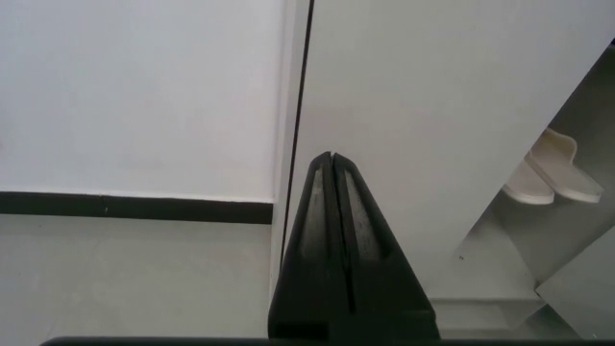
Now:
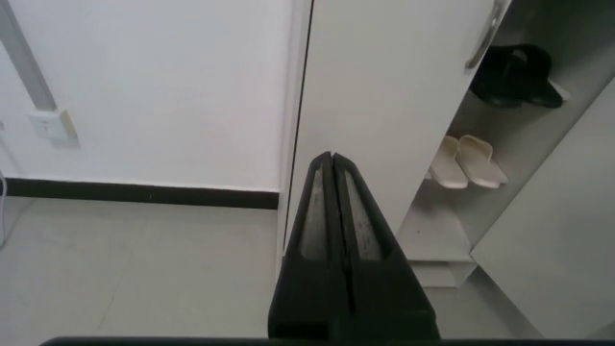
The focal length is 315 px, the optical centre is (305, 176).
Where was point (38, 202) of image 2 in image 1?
out of view
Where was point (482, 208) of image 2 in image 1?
[556, 228]
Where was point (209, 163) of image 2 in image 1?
[179, 166]
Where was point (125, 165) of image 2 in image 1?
[69, 169]
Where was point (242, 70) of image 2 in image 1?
[217, 32]
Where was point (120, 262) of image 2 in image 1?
[56, 301]
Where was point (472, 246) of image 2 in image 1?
[538, 280]
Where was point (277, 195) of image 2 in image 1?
[270, 206]
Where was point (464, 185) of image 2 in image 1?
[550, 199]
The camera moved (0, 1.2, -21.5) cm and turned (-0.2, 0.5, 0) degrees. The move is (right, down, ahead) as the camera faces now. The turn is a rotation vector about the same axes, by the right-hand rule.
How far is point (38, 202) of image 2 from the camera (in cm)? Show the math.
Match in image 1: out of view, so can't triangulate
Estimated depth ~ 89.6 cm
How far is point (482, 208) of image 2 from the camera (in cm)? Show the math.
Match in image 1: (556, 228)
Lens distortion: small
Corrected for the turn = (556, 228) rotated by (0.2, -0.5, 0) degrees = (551, 227)
Shift in x = 551 - 482 = 69 px
Pixels from centre = 551 - 305 = 246 px
Depth = (focal length * move right - pixels from centre * move ahead) / shift = (315 * 0 - 246 * (-21.5)) / 69 = (0 - (-5289)) / 69 = 5289 / 69 = 76.7 cm
